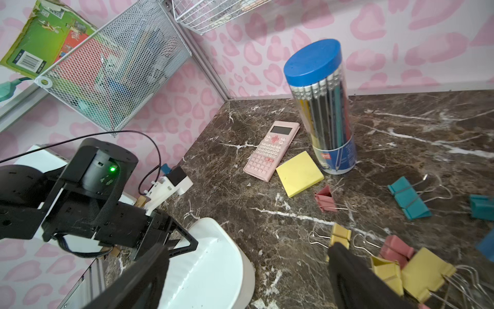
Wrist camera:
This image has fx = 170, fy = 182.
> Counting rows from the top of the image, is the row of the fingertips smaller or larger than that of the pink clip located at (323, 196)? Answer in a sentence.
The row number is larger for the fingertips.
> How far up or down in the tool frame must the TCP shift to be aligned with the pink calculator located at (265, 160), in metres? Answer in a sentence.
The up/down offset of the pink calculator located at (265, 160) from the tool axis, in the end effector's frame, is 0.109 m down.
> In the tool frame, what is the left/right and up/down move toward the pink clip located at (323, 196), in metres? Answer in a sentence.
The sideways and vertical offset from the gripper's axis to the pink clip located at (323, 196) is 0.120 m right and 0.086 m down.
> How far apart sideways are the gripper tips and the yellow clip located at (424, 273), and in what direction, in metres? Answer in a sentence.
Centering the tool tip on the yellow clip located at (424, 273) calls for a sideways translation of 0.203 m right.
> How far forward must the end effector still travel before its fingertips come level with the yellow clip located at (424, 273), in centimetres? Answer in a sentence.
Measured along the approach axis, the fingertips are short of the yellow clip located at (424, 273) by 5.9 cm.
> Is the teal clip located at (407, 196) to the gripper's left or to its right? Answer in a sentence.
To reach the teal clip located at (407, 196), the hand has to go right.
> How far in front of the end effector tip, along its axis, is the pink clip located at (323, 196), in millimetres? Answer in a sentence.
Depth-wise, along the approach, the pink clip located at (323, 196) lies in front of the fingers by 152 mm.
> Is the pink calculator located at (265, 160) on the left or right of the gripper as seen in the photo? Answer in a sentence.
In this image, the pink calculator located at (265, 160) sits on the gripper's right.
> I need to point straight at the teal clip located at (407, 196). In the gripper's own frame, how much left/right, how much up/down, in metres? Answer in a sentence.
The sideways and vertical offset from the gripper's axis to the teal clip located at (407, 196) is 0.225 m right and 0.068 m down.
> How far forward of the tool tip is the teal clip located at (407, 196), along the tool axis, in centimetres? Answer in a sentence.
The teal clip located at (407, 196) lies ahead of the gripper tips, along the gripper axis, by 13.1 cm.
